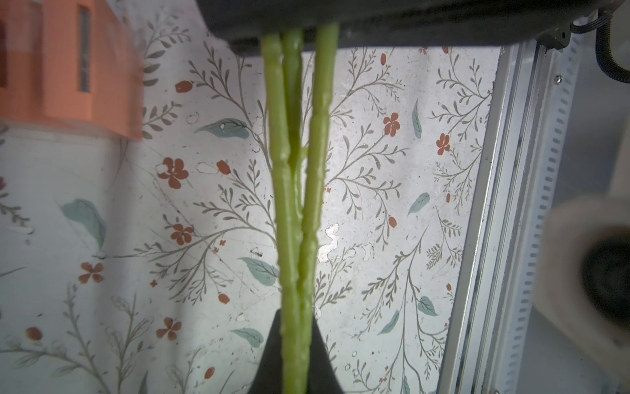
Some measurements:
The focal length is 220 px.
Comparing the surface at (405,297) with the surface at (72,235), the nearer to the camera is the surface at (72,235).
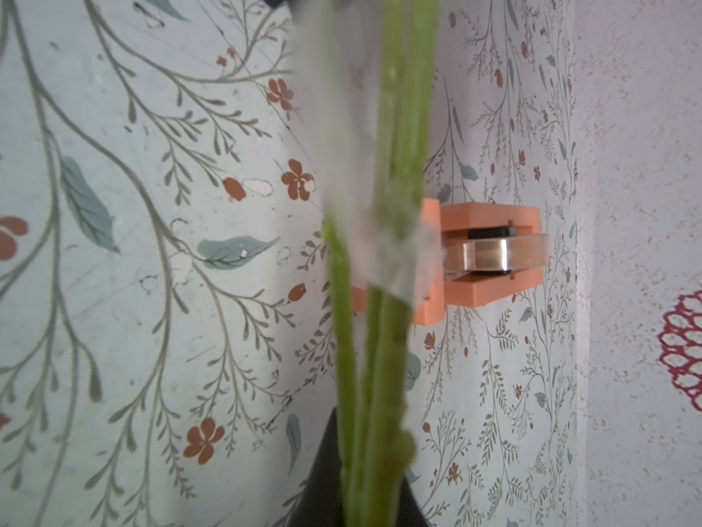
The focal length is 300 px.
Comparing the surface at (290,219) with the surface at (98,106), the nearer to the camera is the surface at (98,106).
